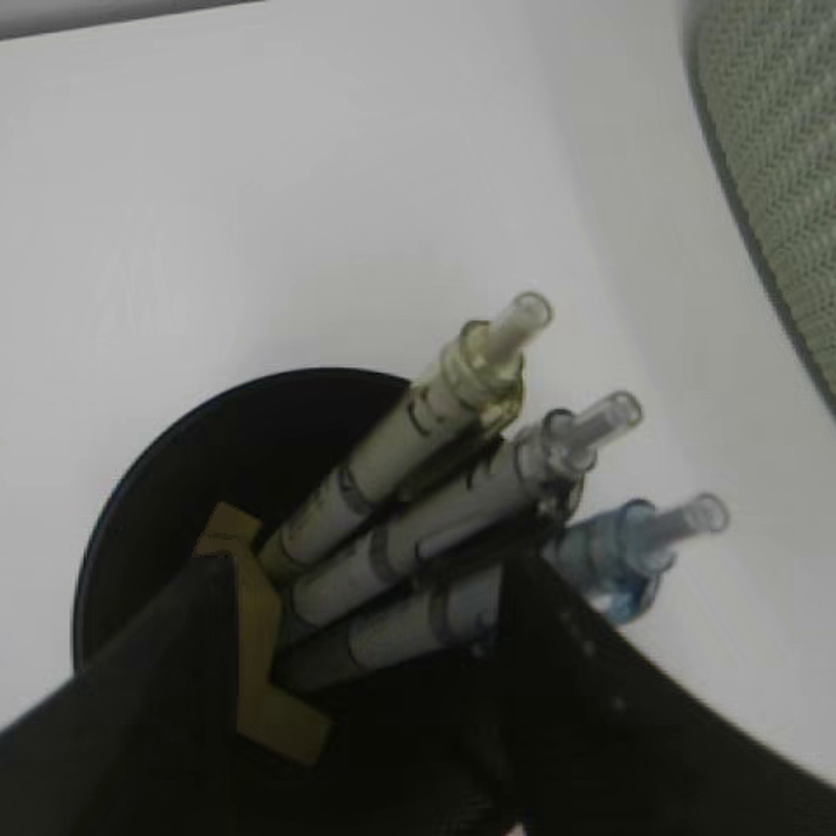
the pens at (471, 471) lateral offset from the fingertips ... 1.8 cm to the right
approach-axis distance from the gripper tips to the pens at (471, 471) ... 3.1 cm
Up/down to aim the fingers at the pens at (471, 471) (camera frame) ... up
